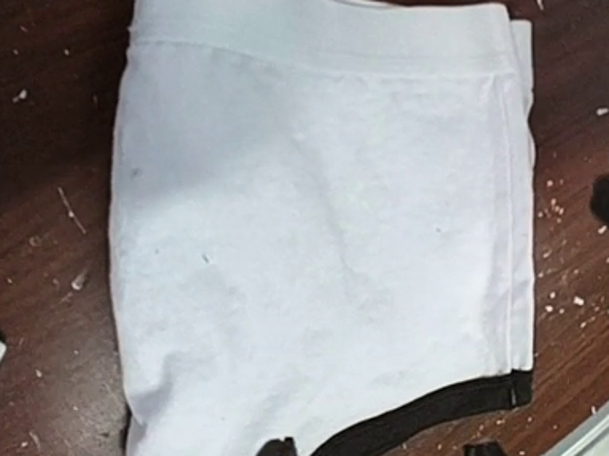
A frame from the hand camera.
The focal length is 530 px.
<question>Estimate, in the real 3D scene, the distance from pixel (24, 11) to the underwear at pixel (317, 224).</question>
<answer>13.1 centimetres</answer>
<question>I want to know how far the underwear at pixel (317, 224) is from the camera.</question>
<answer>19.2 centimetres</answer>
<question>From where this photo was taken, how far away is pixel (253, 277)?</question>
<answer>18.4 centimetres</answer>
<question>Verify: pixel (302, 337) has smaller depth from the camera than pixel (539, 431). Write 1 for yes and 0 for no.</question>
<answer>1</answer>
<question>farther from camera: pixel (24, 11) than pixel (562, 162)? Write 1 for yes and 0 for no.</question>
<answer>0</answer>
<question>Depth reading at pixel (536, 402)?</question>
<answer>26.9 centimetres</answer>
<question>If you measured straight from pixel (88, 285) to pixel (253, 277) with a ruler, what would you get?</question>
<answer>6.3 centimetres</answer>
